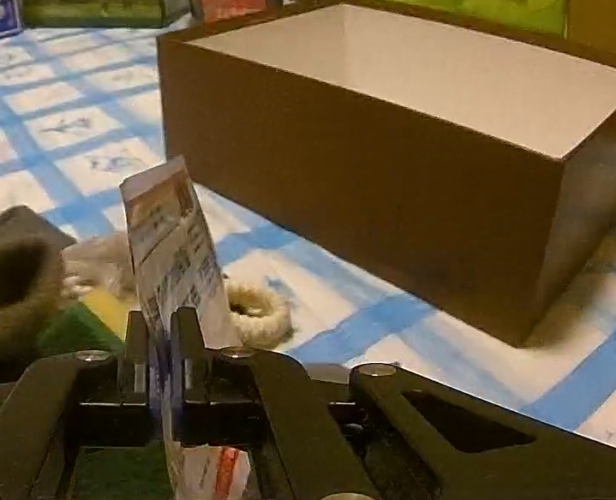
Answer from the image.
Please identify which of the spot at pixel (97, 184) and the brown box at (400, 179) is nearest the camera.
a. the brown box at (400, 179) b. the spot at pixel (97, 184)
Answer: a.
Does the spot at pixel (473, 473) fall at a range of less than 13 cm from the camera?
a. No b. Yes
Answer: b.
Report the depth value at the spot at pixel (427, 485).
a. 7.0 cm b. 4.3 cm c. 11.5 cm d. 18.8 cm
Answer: a.
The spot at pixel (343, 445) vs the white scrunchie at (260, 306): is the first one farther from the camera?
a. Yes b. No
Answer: b.
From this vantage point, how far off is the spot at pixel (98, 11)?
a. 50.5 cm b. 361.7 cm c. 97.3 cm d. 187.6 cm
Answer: c.
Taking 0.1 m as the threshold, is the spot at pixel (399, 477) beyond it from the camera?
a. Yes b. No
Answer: b.
